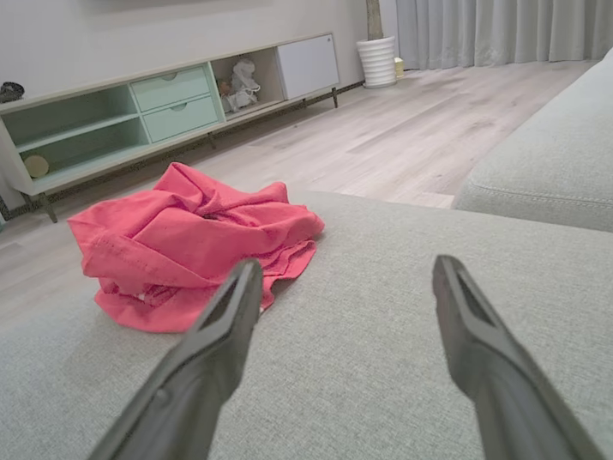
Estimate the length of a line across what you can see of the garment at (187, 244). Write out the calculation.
Actual size ~ 20.4 cm
Edges: (86, 275), (308, 209)
Size in the image = sqrt((308 - 86)**2 + (275 - 209)**2) = 232 px
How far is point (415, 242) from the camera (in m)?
0.40
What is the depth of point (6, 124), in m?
1.83
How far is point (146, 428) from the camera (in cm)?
6.4
